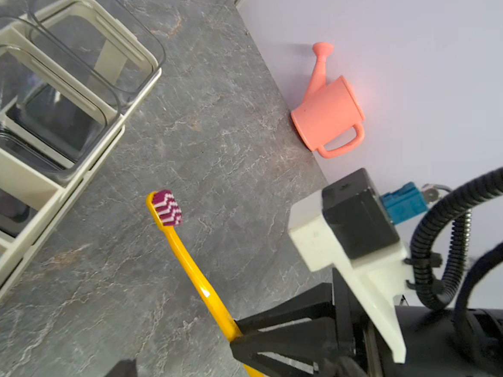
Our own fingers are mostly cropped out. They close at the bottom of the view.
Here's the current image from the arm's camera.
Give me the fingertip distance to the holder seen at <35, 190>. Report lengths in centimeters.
12.4cm
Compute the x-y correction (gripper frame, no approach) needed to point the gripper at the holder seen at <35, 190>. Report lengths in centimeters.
left: 9.6cm and up: 3.2cm
